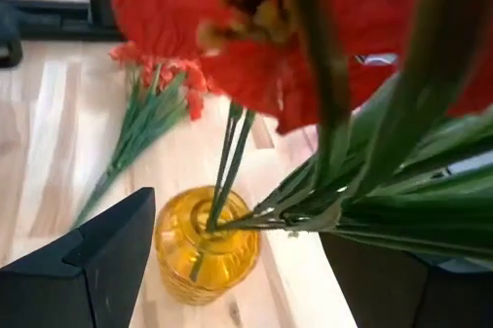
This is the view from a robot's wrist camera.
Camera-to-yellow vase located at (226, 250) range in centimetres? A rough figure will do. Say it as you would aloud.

Nineteen centimetres.

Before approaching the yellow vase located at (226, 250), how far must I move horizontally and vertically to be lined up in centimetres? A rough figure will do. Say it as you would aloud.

Zero centimetres to the left, seven centimetres down.

